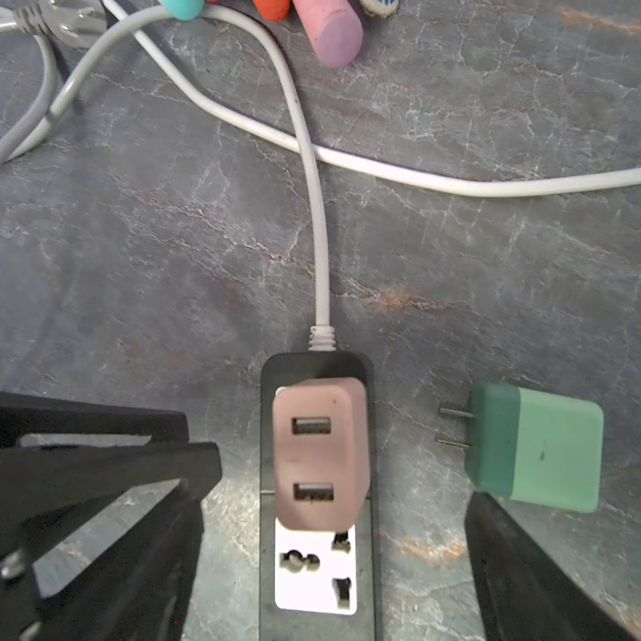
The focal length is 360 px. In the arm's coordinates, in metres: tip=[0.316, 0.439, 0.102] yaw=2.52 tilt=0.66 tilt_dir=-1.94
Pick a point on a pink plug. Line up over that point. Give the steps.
Pink plug: pixel (320, 452)
Spot straight below the gripper: (336, 497)
Offset right in the picture ~ -0.005 m
Offset up in the picture ~ 0.012 m
Picture right, in the arm's axes = (cos(yaw), sin(yaw)) = (cos(2.52), sin(2.52)) = (-0.813, 0.582)
Picture up, in the arm's axes = (-sin(yaw), cos(yaw)) = (-0.582, -0.813)
Move = offset right * picture right + offset up * picture up = -0.005 * (-0.813, 0.582) + 0.012 * (-0.582, -0.813) = (-0.003, -0.013) m
Goal = tip + move = (0.316, 0.439) + (-0.003, -0.013) = (0.313, 0.426) m
Distance to move = sqrt((-0.003)**2 + (-0.013)**2) = 0.013 m
Lined up before moving (within 0.02 m)? 0.013 < 0.02, so yes
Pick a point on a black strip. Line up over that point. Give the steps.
Black strip: pixel (315, 365)
Spot straight below the gripper: (336, 497)
Offset right in the picture ~ -0.017 m
Offset up in the picture ~ 0.039 m
Picture right, in the arm's axes = (cos(yaw), sin(yaw)) = (cos(2.52), sin(2.52)) = (-0.813, 0.582)
Picture up, in the arm's axes = (-sin(yaw), cos(yaw)) = (-0.582, -0.813)
Move = offset right * picture right + offset up * picture up = -0.017 * (-0.813, 0.582) + 0.039 * (-0.582, -0.813) = (-0.009, -0.042) m
Goal = tip + move = (0.316, 0.439) + (-0.009, -0.042) = (0.307, 0.397) m
Distance to move = sqrt((-0.009)**2 + (-0.042)**2) = 0.043 m
Lined up before moving (within 0.02 m)? 0.043 >= 0.02, so no
